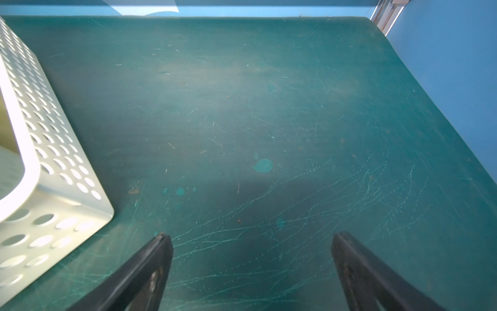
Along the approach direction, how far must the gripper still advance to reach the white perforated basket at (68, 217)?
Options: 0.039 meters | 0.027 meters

0.027 meters

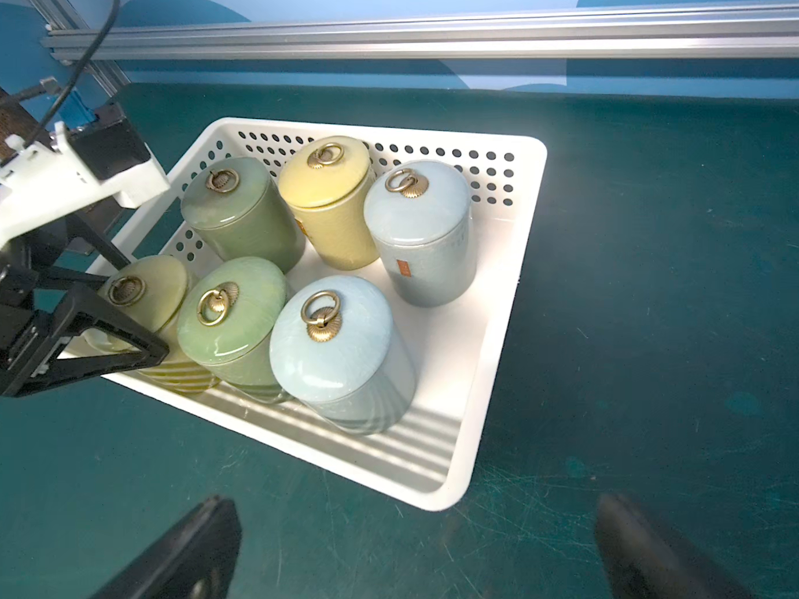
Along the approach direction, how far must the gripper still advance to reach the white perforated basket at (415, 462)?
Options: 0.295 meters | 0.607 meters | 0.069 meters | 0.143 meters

0.143 meters

